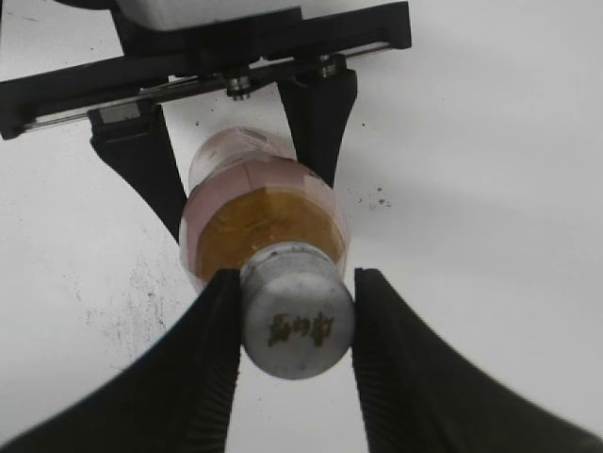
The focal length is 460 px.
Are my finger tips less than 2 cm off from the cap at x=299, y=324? Yes.
